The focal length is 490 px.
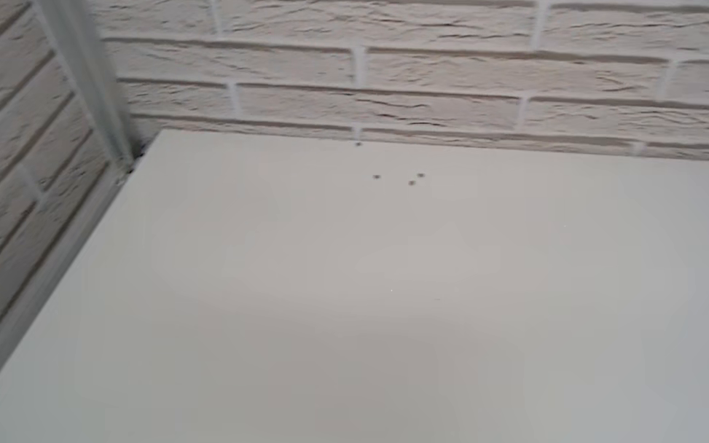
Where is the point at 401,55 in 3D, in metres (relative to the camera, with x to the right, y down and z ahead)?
(0.049, -0.157, 0.497)

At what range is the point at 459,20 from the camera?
0.466 metres

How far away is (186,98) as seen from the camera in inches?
22.57

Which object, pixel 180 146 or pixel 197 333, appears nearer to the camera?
pixel 197 333

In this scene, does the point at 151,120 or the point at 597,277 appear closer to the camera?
the point at 597,277

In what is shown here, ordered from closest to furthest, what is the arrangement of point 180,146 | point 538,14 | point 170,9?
point 538,14, point 170,9, point 180,146

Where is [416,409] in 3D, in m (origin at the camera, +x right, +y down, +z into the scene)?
(0.046, 0.129, 0.357)

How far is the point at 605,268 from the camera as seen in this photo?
429 millimetres

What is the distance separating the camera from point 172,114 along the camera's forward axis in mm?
589

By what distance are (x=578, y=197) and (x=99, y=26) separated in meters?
0.525

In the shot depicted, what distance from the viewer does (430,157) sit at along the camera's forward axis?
0.547 meters

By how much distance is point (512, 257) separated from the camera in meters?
0.445

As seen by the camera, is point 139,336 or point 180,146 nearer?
point 139,336

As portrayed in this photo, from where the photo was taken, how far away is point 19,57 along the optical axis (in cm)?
45.8

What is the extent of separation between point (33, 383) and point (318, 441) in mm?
228

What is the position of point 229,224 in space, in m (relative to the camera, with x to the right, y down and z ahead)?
(-0.124, 0.004, 0.495)

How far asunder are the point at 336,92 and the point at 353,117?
3.4 centimetres

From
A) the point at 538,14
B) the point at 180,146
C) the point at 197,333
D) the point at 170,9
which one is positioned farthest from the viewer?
the point at 180,146

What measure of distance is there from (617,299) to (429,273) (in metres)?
0.160

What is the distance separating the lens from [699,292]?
406 millimetres

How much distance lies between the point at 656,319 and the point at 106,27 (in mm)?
588

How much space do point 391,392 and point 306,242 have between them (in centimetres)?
16.4

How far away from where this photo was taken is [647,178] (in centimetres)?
50.2
